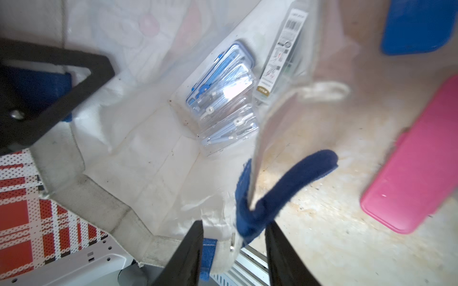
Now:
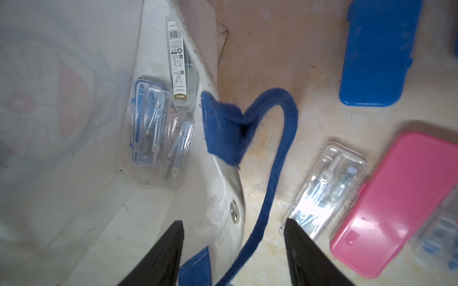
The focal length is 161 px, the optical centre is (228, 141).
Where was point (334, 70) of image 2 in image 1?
[375, 25]
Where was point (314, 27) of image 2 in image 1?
out of view
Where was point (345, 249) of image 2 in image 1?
[377, 203]
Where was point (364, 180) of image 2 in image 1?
[403, 130]
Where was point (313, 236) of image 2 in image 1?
[341, 192]
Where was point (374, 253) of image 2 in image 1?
[410, 207]
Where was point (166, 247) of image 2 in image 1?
on the gripper
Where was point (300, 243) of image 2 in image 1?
on the gripper
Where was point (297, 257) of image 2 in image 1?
on the gripper
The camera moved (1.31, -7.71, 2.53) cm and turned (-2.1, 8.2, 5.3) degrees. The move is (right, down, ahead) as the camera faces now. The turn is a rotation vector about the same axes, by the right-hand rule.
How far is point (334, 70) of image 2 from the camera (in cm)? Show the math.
In image 1: (375, 25)
Lens distortion: small, but non-square pixels can throw off triangulation
Estimated depth: about 18.6 cm
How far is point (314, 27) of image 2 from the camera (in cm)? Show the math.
In image 1: out of view, so can't triangulate
Estimated depth: about 19.0 cm
